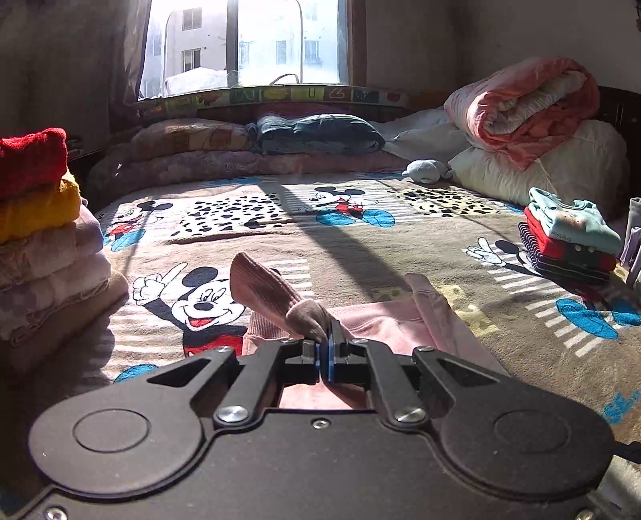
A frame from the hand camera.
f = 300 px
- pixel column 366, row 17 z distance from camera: 134 centimetres.
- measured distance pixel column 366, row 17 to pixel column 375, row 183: 122 centimetres.
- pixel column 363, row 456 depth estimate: 5 centimetres.
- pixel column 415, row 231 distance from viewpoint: 62 centimetres.
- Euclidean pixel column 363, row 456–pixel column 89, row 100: 197 centimetres.
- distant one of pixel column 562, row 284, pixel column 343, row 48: Pixel column 343, row 48.
